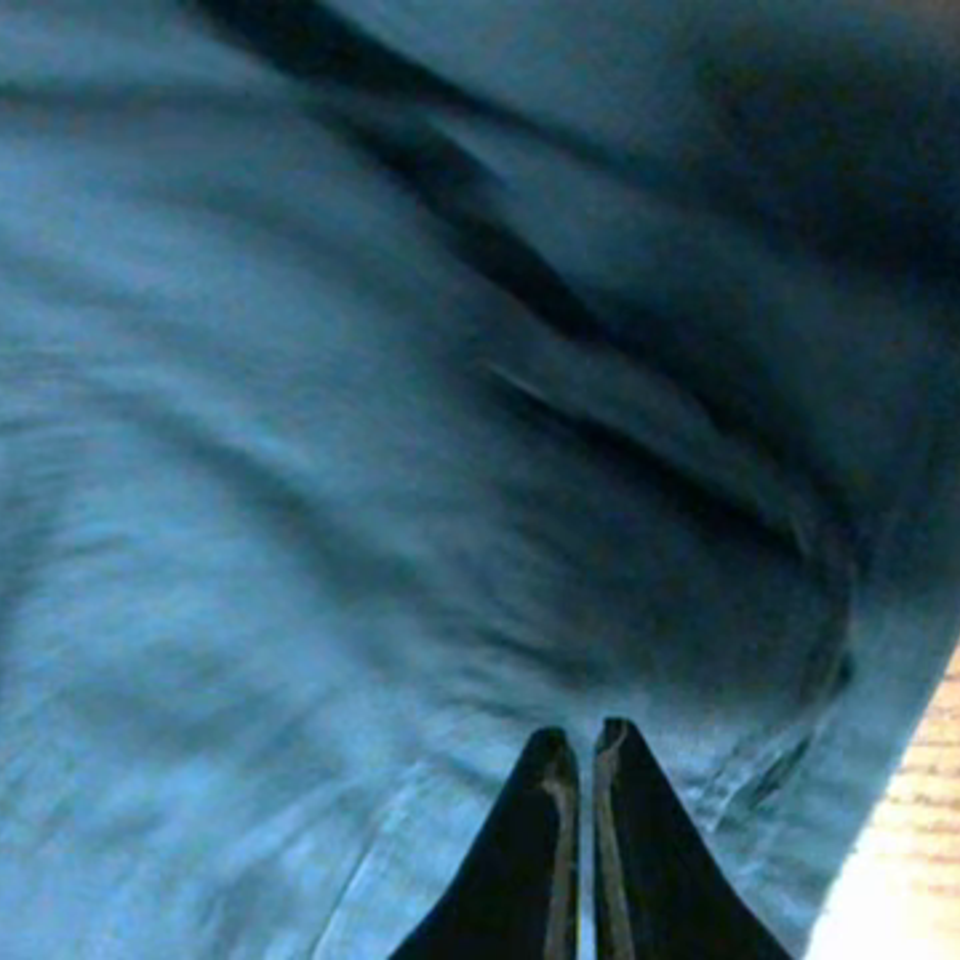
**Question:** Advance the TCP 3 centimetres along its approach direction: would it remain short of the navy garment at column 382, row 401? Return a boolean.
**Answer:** true

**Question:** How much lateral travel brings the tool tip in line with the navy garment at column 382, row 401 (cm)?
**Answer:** Roughly 3 centimetres left for the navy garment at column 382, row 401.

